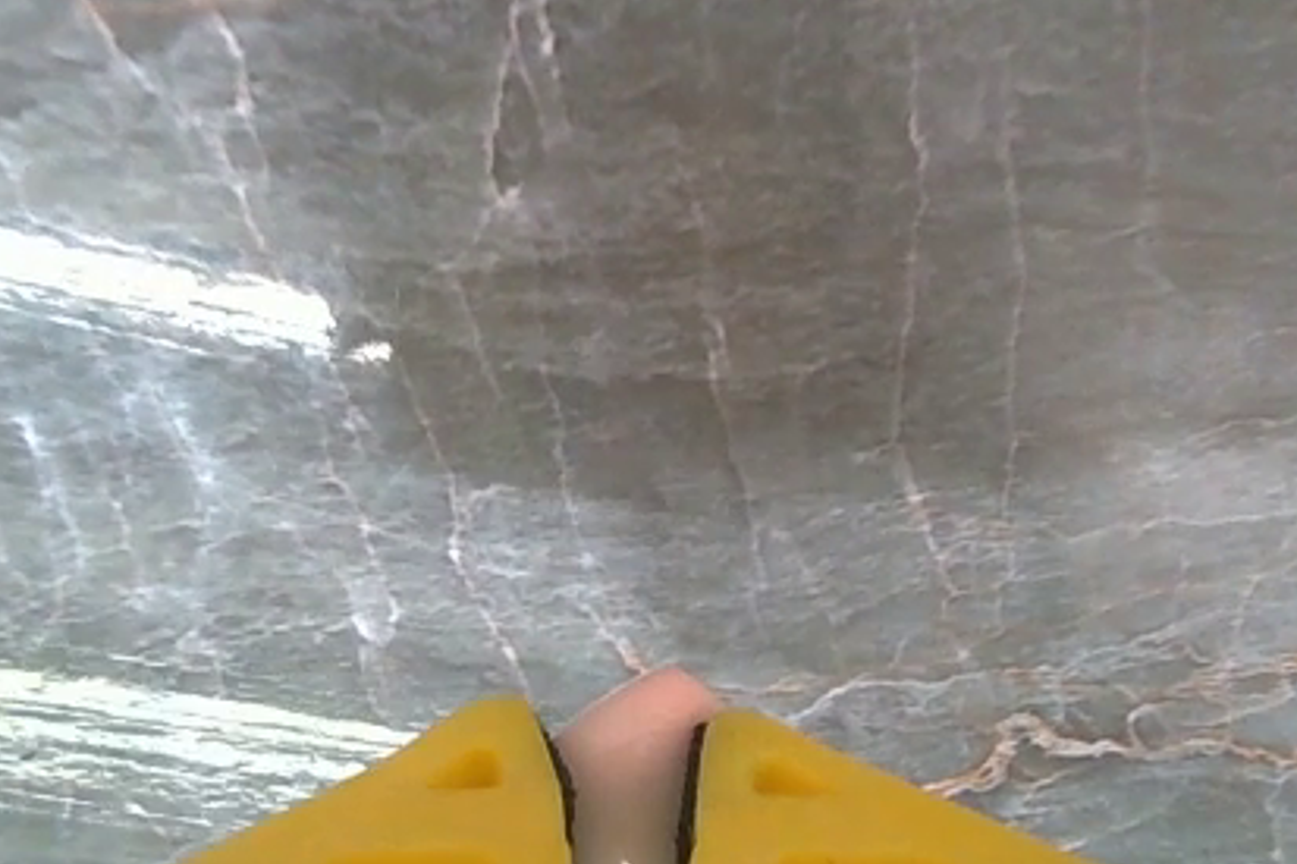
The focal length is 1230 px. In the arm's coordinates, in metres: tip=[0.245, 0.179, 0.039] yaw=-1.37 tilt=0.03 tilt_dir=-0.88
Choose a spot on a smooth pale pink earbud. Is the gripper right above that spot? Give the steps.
Smooth pale pink earbud: at (623, 749)
Spot straight below the gripper: (638, 558)
Gap right in the image ≈ -0.002 m
Gap up in the image ≈ 0.007 m (measured in the arm's xy plane; from this camera angle, the point appears below the landing spot)
Image right, in the arm's axes = (cos(yaw), sin(yaw)) = (cos(-1.37), sin(-1.37)) = (0.199, -0.980)
Image up, in the arm's axes = (-sin(yaw), cos(yaw)) = (0.980, 0.199)
Move = gap right · image right + gap up · image up = -0.002 · (0.199, -0.980) + 0.007 · (0.980, 0.199) = (0.006, 0.003) m
Goal = tip + move = (0.245, 0.179) + (0.006, 0.003) = (0.251, 0.182) m
Length of the move = √(0.006² + 0.003²) = 0.007 m
Lined up (within 0.02 m)? 0.007 < 0.02, so yes
